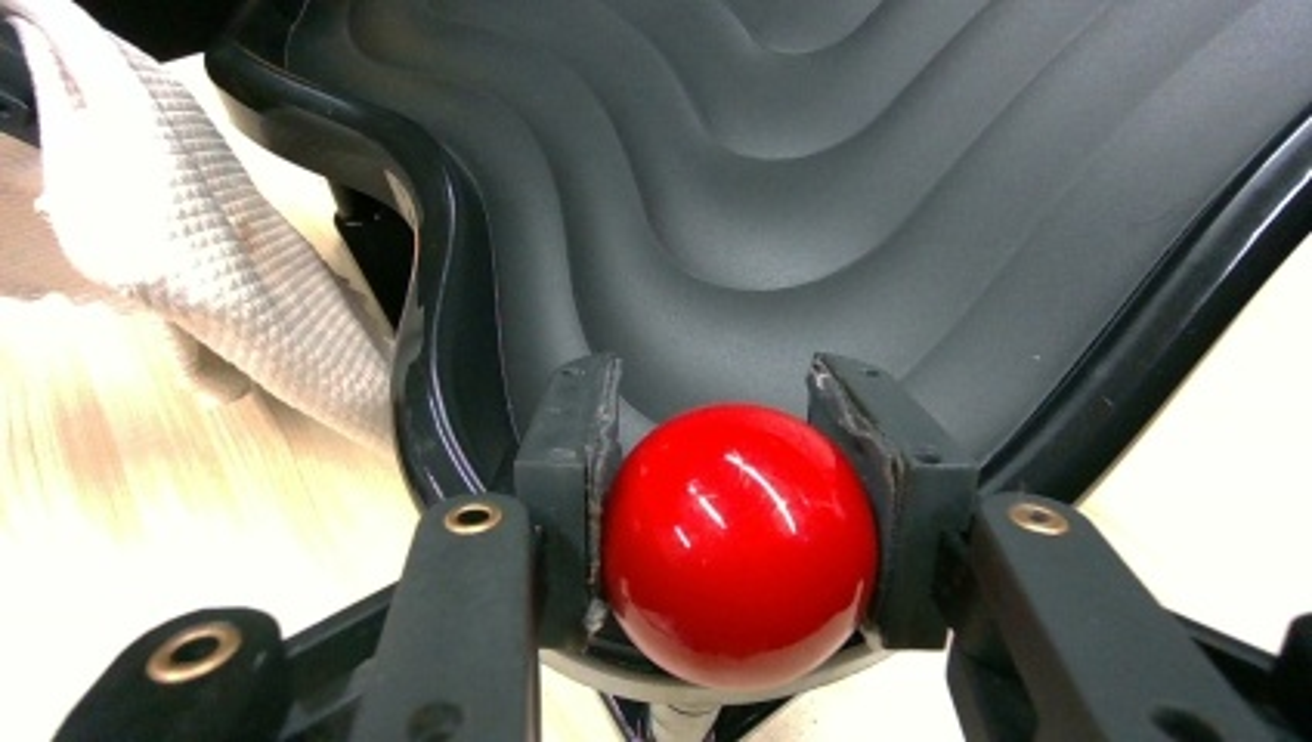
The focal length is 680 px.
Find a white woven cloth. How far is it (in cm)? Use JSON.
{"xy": [174, 239], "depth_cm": 14.1}
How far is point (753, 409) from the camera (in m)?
0.086
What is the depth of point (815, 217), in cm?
16.4
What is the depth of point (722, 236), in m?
0.168
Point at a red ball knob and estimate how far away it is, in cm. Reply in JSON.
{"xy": [741, 536], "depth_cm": 7.1}
